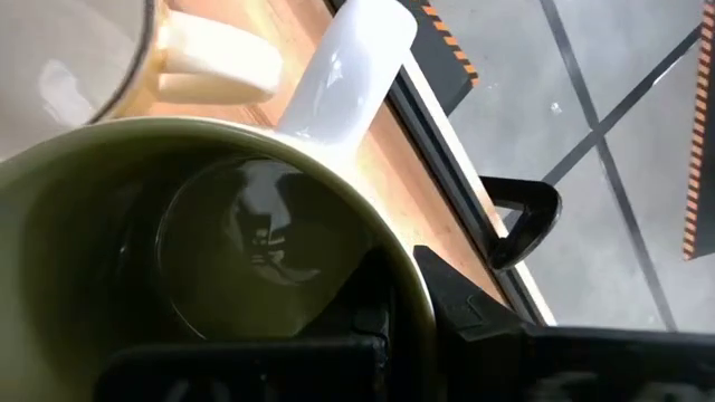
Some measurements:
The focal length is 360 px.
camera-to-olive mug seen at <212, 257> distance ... 13 cm
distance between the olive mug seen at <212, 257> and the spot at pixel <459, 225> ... 26 cm
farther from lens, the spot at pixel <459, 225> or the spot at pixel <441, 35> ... the spot at pixel <441, 35>
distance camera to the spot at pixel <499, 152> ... 156 cm
